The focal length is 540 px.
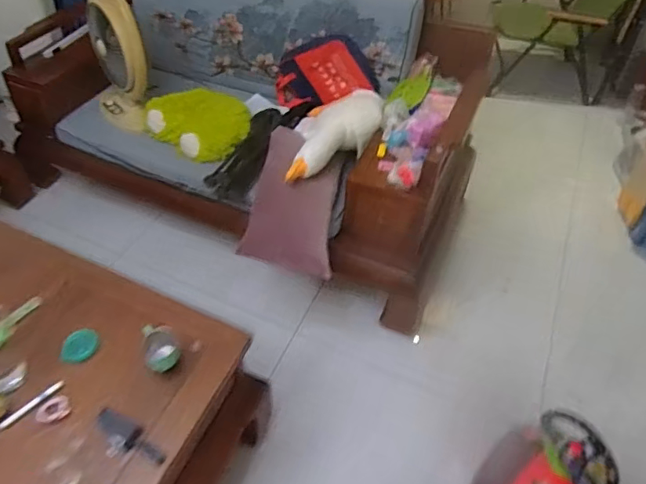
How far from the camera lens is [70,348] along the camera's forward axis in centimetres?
123.3

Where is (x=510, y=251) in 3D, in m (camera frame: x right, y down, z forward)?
(0.691, 0.022, 2.119)

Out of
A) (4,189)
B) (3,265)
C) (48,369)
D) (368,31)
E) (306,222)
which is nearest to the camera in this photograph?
(48,369)

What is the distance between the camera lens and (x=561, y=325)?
1991 mm

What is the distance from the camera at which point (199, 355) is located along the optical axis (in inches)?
50.59

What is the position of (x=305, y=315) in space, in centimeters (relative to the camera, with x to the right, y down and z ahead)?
(-7.5, 25.4, 198.6)

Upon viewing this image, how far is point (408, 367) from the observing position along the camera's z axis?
1857 mm

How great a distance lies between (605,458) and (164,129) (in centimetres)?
160.3

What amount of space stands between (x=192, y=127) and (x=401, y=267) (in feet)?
2.889

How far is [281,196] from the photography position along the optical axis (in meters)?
1.656

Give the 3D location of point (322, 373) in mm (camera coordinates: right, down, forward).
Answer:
(-13, 430, 1864)

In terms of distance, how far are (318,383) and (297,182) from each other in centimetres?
68.4

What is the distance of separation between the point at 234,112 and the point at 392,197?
0.671 m

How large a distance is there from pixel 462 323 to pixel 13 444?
1.426 meters

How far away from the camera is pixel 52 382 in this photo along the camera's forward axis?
3.990 feet

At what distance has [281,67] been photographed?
202.9 centimetres

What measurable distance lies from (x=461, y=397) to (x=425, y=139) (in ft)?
2.734

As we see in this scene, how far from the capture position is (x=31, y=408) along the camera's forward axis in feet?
3.759

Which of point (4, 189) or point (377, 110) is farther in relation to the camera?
point (4, 189)

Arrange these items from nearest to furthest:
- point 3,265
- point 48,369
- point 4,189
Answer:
1. point 48,369
2. point 3,265
3. point 4,189

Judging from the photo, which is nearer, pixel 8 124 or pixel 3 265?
pixel 3 265

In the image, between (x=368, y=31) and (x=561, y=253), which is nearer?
(x=368, y=31)

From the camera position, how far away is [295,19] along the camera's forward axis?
1900mm
